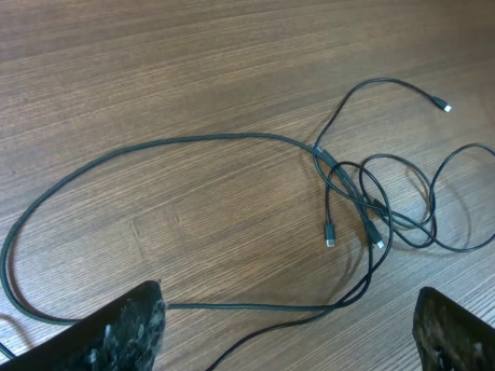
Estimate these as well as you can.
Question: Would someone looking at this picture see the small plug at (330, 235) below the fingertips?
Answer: No.

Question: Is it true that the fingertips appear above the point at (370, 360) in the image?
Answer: Yes.

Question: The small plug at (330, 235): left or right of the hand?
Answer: In this image, the small plug at (330, 235) sits on the gripper's right.

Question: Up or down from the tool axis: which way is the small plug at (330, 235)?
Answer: In the gripper's own frame, the vertical direction toward the small plug at (330, 235) is down.

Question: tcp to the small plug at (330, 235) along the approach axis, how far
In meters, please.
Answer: In the gripper's forward direction, the gap from the tips to the small plug at (330, 235) measures 0.231 meters.

